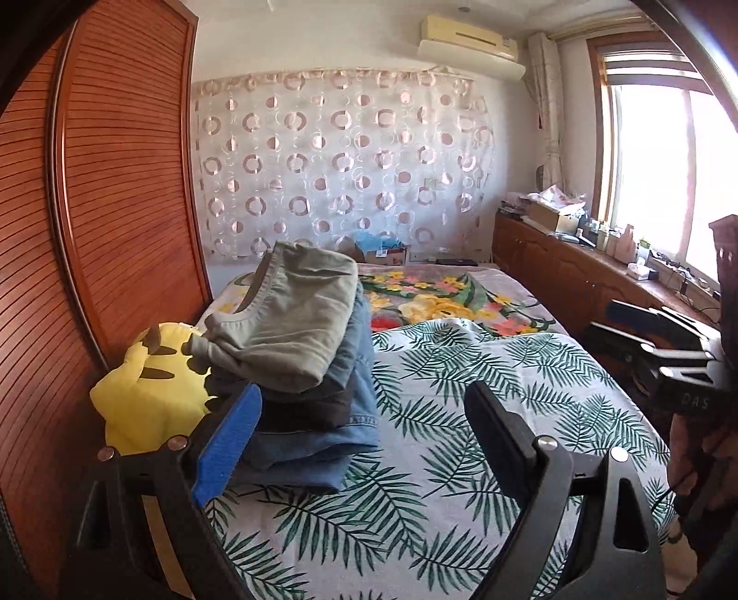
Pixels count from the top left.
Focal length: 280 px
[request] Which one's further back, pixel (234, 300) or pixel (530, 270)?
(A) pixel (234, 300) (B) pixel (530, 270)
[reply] (B)
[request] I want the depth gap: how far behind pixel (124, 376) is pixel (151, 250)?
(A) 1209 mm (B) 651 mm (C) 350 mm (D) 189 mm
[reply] (C)
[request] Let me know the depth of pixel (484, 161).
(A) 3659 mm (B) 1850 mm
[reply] (B)
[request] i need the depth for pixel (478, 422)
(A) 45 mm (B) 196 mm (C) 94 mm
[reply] (C)
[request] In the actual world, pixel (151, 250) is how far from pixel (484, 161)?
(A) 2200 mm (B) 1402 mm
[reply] (A)
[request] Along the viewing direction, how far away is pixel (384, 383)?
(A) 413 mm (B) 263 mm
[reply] (A)
